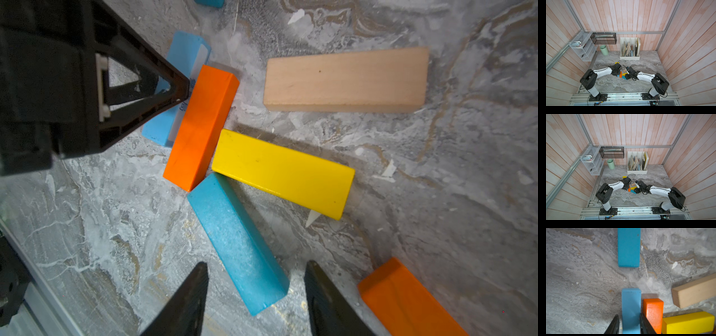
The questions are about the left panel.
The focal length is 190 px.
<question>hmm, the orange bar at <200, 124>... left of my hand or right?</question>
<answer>left</answer>
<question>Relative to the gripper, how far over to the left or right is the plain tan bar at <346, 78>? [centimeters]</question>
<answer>right 5.2 cm</answer>
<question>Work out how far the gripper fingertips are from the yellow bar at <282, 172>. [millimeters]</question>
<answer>55 mm</answer>
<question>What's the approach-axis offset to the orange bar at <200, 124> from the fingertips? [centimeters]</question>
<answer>7.7 cm</answer>
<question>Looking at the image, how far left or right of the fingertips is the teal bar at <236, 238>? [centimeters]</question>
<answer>left 1.6 cm</answer>
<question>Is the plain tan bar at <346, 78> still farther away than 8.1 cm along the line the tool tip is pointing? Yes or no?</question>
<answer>no</answer>
